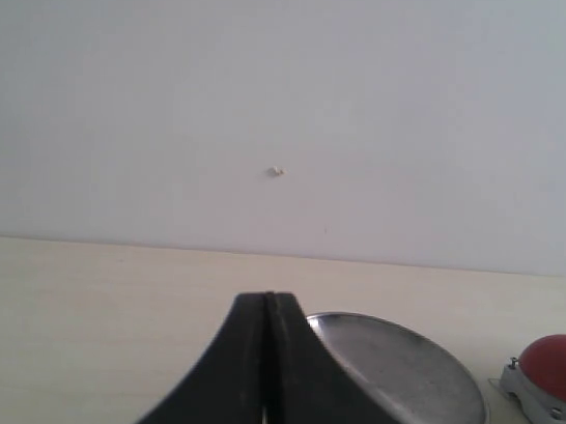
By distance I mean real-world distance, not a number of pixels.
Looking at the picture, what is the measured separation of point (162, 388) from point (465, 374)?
291mm

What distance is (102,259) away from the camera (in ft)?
2.086

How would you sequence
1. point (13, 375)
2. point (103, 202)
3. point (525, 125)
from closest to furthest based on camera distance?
point (13, 375)
point (103, 202)
point (525, 125)

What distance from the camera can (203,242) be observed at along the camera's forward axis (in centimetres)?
70.7

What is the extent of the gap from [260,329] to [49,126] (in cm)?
59.6

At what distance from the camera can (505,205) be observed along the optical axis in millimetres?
769

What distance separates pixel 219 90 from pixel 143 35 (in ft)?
0.354

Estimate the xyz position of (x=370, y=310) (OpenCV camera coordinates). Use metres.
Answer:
(0.107, 0.120, 0.633)

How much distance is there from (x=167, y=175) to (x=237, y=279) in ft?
0.534

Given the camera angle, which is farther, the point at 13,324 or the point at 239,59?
the point at 239,59

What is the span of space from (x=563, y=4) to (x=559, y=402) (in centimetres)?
48.5

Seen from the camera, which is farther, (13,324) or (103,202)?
(103,202)

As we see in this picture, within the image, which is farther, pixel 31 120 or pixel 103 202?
pixel 103 202

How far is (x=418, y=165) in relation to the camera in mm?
717

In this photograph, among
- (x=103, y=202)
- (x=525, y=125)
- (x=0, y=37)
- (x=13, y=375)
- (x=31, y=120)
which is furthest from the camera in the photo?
(x=525, y=125)

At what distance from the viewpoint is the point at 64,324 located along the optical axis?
50.4cm

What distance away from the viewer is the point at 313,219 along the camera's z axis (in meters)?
0.723

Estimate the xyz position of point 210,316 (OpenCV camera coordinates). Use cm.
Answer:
(-7.9, 11.4, 56.0)

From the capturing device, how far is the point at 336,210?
2.375 ft

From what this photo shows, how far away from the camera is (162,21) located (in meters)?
0.582

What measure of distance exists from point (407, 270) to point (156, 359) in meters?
0.422

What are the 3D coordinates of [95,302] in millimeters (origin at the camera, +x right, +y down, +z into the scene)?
(-202, 97, 549)

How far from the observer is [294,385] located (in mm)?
79
